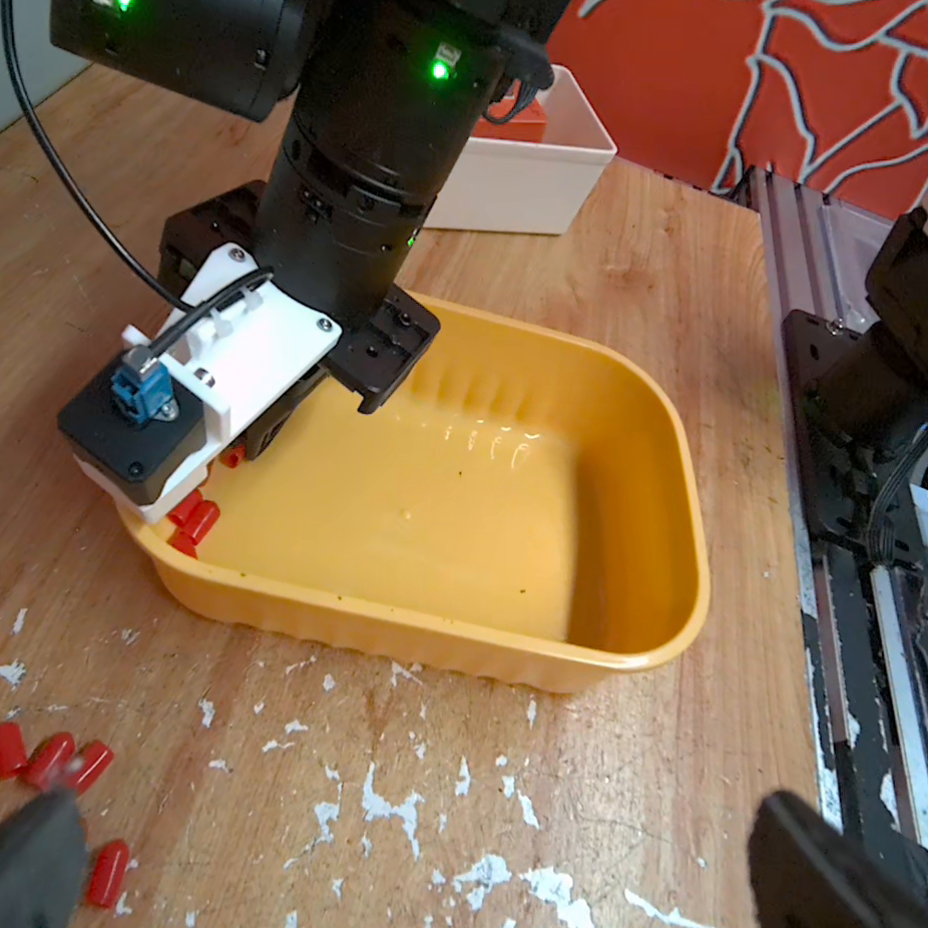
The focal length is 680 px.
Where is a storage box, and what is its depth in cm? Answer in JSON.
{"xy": [519, 186], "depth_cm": 47.5}
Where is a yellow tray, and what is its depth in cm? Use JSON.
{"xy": [472, 528], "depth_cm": 34.8}
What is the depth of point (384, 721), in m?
0.284
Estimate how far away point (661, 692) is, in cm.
32.0
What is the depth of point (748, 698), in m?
0.330
